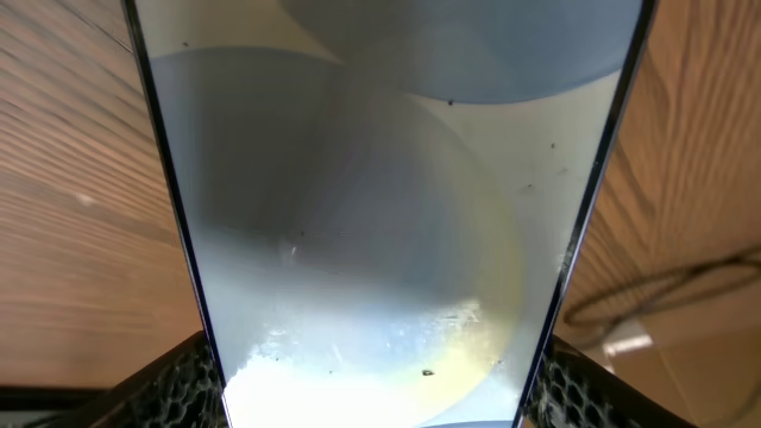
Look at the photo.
how far should the hand go to the side and up or down to be in front of the phone
Measure in centimetres. Roughly is fine. Reply in plain English.
Answer:
0 centimeters right and 6 centimeters up to line up with the phone.
Estimate the distance between the camera and the phone. Measure in centimetres. Roughly is fine. Reply in plain English.
Answer:
7 centimeters, roughly.
